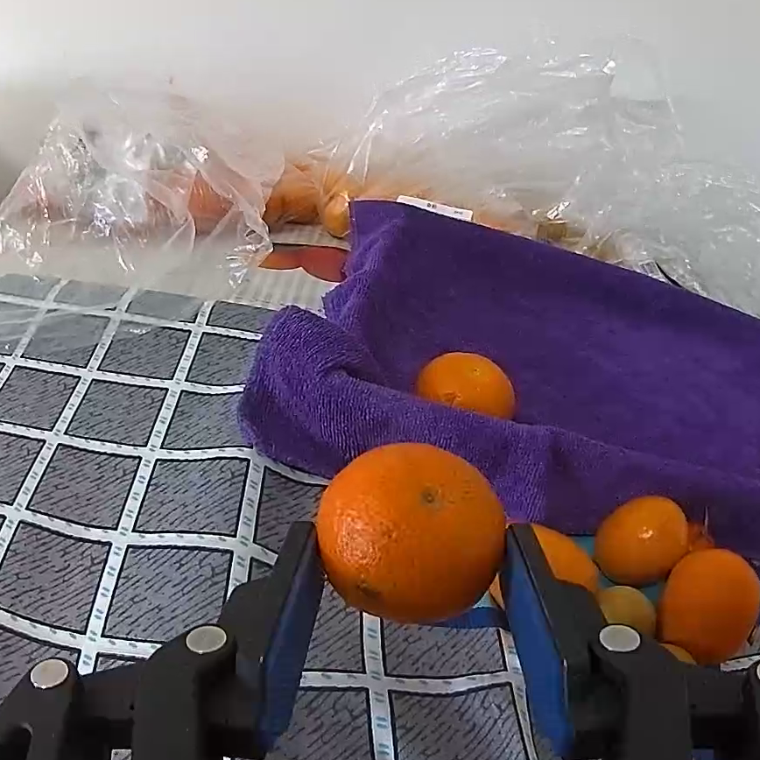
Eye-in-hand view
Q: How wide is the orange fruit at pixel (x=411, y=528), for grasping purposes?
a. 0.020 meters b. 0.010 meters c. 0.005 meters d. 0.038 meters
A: d.
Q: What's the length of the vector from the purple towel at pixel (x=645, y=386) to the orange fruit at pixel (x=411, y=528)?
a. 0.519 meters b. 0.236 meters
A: b.
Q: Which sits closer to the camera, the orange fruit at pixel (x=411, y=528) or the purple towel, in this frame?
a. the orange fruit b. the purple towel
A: a.
